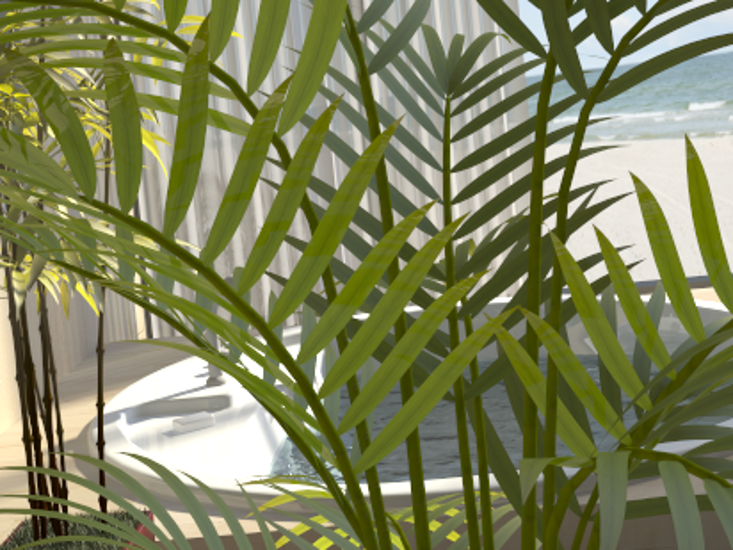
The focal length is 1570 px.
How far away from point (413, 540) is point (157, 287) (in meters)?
1.67

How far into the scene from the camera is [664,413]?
116cm

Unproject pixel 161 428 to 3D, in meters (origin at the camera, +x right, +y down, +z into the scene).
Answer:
(-0.44, 0.32, 3.47)

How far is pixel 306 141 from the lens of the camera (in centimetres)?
91

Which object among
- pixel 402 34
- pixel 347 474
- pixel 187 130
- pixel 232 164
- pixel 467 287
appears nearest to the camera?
pixel 187 130

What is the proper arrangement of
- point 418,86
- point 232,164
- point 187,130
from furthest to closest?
point 232,164 > point 418,86 > point 187,130

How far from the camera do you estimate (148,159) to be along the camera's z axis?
476cm

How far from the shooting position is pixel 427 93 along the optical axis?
4.50 feet

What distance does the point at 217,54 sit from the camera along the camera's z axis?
1010 millimetres

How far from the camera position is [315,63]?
1020mm

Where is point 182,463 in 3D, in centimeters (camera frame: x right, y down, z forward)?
(-36, 36, 319)

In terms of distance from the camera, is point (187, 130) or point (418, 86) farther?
point (418, 86)

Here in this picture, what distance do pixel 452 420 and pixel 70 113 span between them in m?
2.88

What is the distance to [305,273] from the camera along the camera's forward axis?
98cm

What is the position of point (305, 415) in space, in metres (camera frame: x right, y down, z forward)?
(-0.04, 0.09, 1.08)

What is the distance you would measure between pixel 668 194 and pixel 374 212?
34.9ft

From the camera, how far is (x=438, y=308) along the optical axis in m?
1.01

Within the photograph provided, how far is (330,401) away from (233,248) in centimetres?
356

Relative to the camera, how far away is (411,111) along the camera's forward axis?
1340 mm

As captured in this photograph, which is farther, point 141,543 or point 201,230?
point 201,230

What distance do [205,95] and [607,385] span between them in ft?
1.95

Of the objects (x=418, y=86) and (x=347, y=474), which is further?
(x=418, y=86)

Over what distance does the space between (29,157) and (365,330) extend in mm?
259
